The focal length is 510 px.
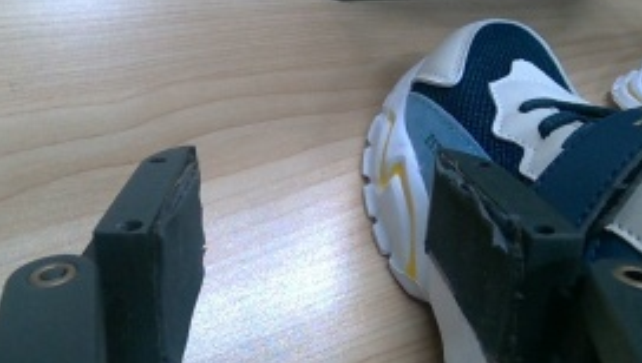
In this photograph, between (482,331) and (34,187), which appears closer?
(482,331)

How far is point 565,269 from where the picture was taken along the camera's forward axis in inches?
3.02

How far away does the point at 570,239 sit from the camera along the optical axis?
7.6 cm

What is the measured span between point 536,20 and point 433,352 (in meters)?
0.261

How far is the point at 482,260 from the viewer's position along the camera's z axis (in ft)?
0.289

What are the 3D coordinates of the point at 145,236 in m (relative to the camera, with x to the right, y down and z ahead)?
(-0.026, 0.008, 0.074)

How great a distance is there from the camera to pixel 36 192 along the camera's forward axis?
15.0 centimetres

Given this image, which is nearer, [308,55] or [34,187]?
[34,187]

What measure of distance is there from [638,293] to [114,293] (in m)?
0.073

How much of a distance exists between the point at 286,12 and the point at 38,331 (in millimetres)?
217

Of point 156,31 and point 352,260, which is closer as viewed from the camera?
point 352,260

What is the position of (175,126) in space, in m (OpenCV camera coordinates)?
(-0.053, -0.020, 0.185)

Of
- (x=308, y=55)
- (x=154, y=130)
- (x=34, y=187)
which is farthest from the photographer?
(x=308, y=55)

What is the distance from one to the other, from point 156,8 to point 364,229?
0.426ft

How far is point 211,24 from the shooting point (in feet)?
0.737

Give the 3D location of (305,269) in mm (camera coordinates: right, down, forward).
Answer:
(-5, 30, 171)

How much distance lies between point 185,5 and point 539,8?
250 millimetres

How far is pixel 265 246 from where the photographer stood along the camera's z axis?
0.559 ft

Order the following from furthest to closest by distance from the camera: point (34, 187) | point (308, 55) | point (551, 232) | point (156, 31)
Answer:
point (308, 55) → point (156, 31) → point (34, 187) → point (551, 232)

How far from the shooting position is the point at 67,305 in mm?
64

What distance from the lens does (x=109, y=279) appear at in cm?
7.5

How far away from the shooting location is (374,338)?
16.6cm

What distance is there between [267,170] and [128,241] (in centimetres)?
11.6
